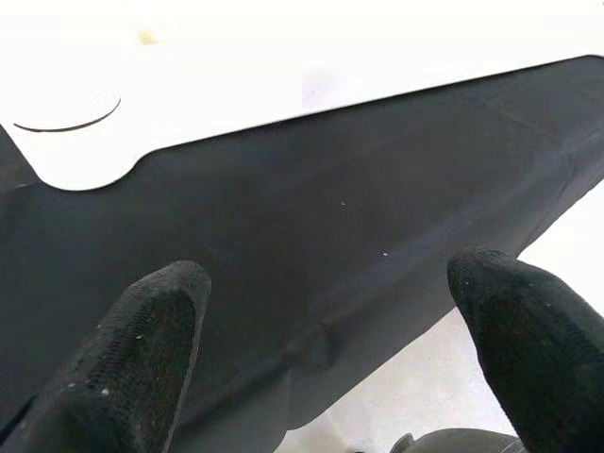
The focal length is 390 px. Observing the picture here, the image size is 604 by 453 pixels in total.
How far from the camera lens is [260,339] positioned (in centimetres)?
17.5

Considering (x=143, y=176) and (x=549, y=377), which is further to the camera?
(x=143, y=176)

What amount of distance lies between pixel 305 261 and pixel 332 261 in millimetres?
15

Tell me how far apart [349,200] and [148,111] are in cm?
13.0

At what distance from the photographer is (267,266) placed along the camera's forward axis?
0.643ft

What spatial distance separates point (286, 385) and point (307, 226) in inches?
3.31

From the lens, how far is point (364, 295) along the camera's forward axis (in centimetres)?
20.1

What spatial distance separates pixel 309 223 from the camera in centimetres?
21.8

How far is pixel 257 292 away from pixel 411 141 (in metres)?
0.17

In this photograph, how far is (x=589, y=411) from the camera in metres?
0.06

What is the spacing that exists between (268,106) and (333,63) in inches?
2.21

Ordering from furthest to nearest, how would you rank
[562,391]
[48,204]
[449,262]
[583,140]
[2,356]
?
[583,140] > [48,204] > [2,356] > [449,262] > [562,391]

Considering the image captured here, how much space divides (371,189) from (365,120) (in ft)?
0.25

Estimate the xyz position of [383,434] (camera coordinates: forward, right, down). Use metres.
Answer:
(0.755, 0.154, 0.409)

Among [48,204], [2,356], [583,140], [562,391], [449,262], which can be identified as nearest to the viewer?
[562,391]

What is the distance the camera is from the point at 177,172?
232mm

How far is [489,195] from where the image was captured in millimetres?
258

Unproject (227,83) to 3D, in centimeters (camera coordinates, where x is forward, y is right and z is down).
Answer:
(24.3, -4.9, -9.1)

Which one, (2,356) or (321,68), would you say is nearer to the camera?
(2,356)

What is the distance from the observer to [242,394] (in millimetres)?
165

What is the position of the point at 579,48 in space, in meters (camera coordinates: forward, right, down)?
(0.382, 0.275, -0.180)

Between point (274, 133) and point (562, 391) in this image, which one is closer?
point (562, 391)

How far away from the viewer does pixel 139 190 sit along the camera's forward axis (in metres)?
0.22
